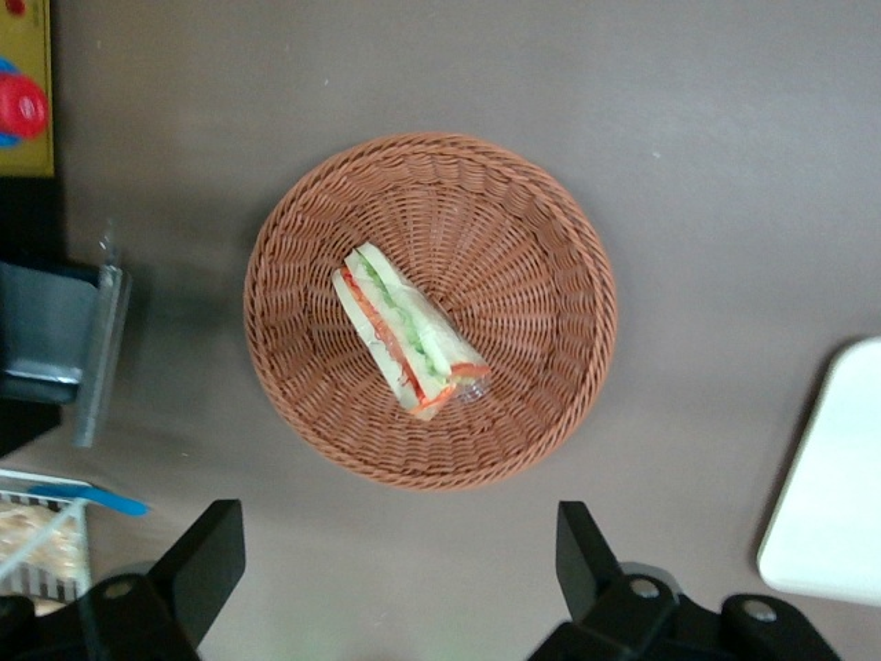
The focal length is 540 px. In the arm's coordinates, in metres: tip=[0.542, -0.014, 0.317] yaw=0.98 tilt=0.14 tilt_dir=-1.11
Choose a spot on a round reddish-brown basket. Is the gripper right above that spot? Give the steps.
Round reddish-brown basket: pixel (475, 223)
Going straight down, the gripper lands at: (452, 299)
Offset right in the picture ≈ 0.019 m
Offset up in the picture ≈ 0.062 m
Picture right, in the arm's axes = (cos(yaw), sin(yaw)) = (cos(0.98), sin(0.98)) = (0.557, 0.830)
Picture up, in the arm's axes = (-sin(yaw), cos(yaw)) = (-0.830, 0.557)
Move = offset right × picture right + offset up × picture up = 0.019 × (0.557, 0.830) + 0.062 × (-0.830, 0.557) = (-0.041, 0.050) m
Target = tip + move = (0.542, -0.014) + (-0.041, 0.050) = (0.501, 0.036) m
Length of the move = √((-0.041)² + 0.050²) = 0.065 m
Lined up (within 0.02 m)? 0.065 ≥ 0.02, so no
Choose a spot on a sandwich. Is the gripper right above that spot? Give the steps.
Sandwich: pixel (427, 361)
Going straight down, the gripper lands at: (452, 299)
Offset right in the picture ≈ -0.012 m
Offset up in the picture ≈ -0.023 m
Picture right, in the arm's axes = (cos(yaw), sin(yaw)) = (cos(0.98), sin(0.98)) = (0.557, 0.830)
Picture up, in the arm's axes = (-sin(yaw), cos(yaw)) = (-0.830, 0.557)
Move = offset right × picture right + offset up × picture up = -0.012 × (0.557, 0.830) + (-0.023) × (-0.830, 0.557) = (0.012, -0.023) m
Target = tip + move = (0.542, -0.014) + (0.012, -0.023) = (0.554, -0.037) m
Length of the move = √(0.012² + (-0.023)²) = 0.026 m
Lined up (within 0.02 m)? 0.026 ≥ 0.02, so no
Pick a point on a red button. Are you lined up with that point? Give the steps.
Red button: pixel (22, 124)
Going straight down, the gripper lands at: (452, 299)
Offset right in the picture ≈ -0.297 m
Offset up in the picture ≈ 0.136 m
Picture right, in the arm's axes = (cos(yaw), sin(yaw)) = (cos(0.98), sin(0.98)) = (0.557, 0.830)
Picture up, in the arm's axes = (-sin(yaw), cos(yaw)) = (-0.830, 0.557)
Move = offset right × picture right + offset up × picture up = -0.297 × (0.557, 0.830) + 0.136 × (-0.830, 0.557) = (-0.278, -0.171) m
Target = tip + move = (0.542, -0.014) + (-0.278, -0.171) = (0.264, -0.185) m
Length of the move = √((-0.278)² + (-0.171)²) = 0.326 m
Lined up (within 0.02 m)? 0.326 ≥ 0.02, so no
